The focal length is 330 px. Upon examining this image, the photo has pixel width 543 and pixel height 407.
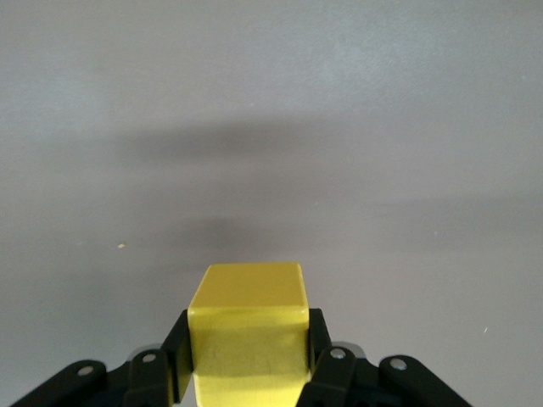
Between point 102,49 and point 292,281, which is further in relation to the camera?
point 102,49

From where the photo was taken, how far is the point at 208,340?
0.13m

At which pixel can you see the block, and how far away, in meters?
[249,327], 0.131 meters

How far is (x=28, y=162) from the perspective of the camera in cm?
31.8

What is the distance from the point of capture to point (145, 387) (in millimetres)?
93

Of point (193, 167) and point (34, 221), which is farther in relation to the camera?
point (34, 221)

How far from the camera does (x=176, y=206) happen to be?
12.74 inches

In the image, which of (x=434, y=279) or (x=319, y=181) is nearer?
(x=319, y=181)

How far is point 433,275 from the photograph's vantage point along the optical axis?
32.9cm

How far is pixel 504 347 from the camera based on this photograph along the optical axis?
1.149 ft

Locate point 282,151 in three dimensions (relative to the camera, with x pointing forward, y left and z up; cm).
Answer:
(30.1, -0.8, 4.9)

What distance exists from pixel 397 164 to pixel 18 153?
0.36m

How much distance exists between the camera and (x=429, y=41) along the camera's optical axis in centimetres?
26.6

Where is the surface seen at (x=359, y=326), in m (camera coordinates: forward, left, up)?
(0.353, -0.092, -0.132)

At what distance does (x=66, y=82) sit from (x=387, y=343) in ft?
1.35

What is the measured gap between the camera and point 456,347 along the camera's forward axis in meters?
0.35

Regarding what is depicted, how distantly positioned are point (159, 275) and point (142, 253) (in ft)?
0.10

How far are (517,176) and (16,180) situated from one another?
18.82 inches
